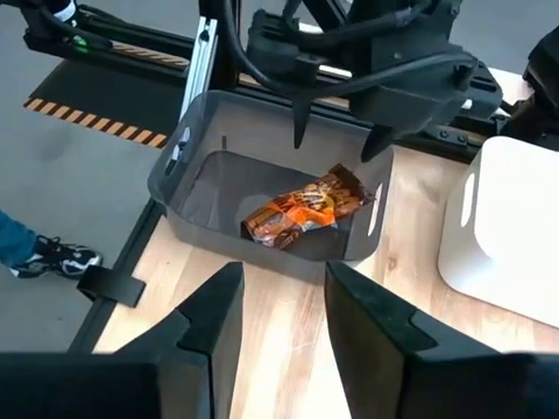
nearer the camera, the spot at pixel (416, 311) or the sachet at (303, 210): The spot at pixel (416, 311)
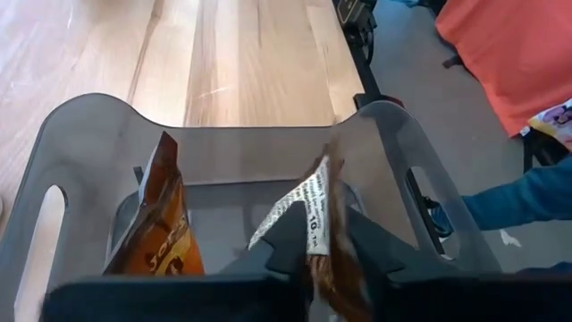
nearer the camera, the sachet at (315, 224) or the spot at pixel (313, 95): The sachet at (315, 224)
